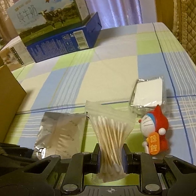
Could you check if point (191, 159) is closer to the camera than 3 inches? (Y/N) N.
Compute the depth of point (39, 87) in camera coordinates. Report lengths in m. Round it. 0.43 meters.
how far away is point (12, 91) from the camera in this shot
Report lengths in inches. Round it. 15 inches.
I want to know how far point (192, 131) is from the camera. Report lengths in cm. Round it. 19 centimeters.
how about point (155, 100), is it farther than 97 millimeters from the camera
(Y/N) Y.
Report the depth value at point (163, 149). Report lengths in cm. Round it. 17 centimeters.
